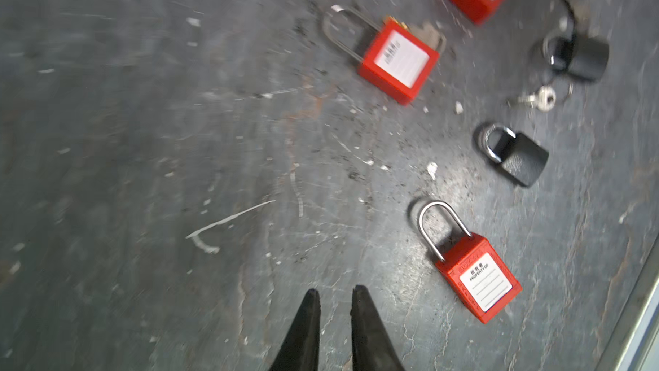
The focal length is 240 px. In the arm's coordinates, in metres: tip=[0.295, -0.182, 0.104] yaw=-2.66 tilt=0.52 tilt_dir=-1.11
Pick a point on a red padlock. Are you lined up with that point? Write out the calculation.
Red padlock: at (477, 282)
Where the gripper would land: (331, 242)
Gap right in the image ≈ 0.105 m
Gap up in the image ≈ -0.023 m
Image right, in the arm's axes = (cos(yaw), sin(yaw)) = (cos(-2.66), sin(-2.66)) = (-0.886, -0.463)
Image up, in the arm's axes = (-sin(yaw), cos(yaw)) = (0.463, -0.886)
Move = gap right × image right + gap up × image up = 0.105 × (-0.886, -0.463) + (-0.023) × (0.463, -0.886) = (-0.104, -0.028) m
New position = tip + move = (0.295, -0.182) + (-0.104, -0.028) = (0.191, -0.210) m
Distance to move = √((-0.104)² + (-0.028)²) = 0.108 m
Lined up (within 0.02 m)? 0.108 ≥ 0.02, so no
